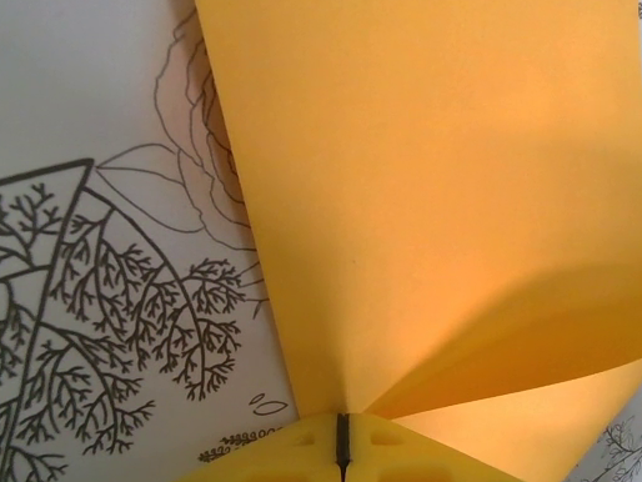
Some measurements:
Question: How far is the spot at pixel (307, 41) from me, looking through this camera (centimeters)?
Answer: 7.1 centimeters

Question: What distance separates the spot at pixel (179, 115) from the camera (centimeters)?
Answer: 6.6 centimeters

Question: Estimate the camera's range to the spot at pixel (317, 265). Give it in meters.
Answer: 0.081 meters

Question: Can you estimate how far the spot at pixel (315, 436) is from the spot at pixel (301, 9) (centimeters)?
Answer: 6.6 centimeters

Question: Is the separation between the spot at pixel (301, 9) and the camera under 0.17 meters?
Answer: yes

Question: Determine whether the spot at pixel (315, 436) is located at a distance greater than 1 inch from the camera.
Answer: yes

